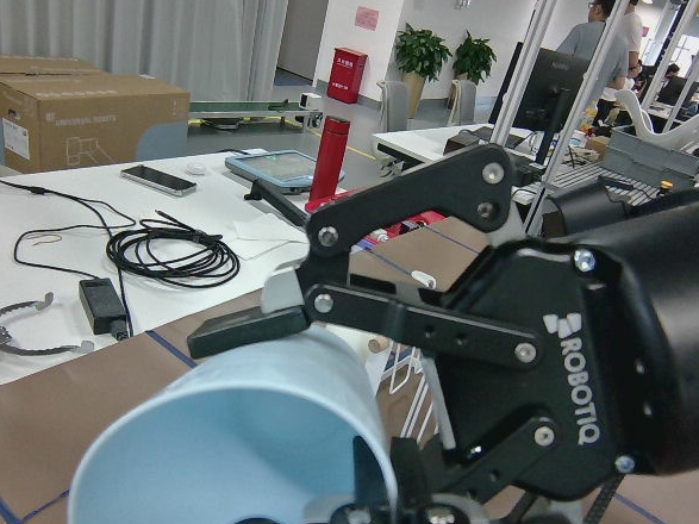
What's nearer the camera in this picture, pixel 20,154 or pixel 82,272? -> Pixel 82,272.
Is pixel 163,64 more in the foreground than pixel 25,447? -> No.
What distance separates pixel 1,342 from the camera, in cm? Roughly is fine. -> 71 centimetres.
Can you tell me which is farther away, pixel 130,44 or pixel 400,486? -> Pixel 130,44.
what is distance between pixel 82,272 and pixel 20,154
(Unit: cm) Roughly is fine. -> 215 centimetres.
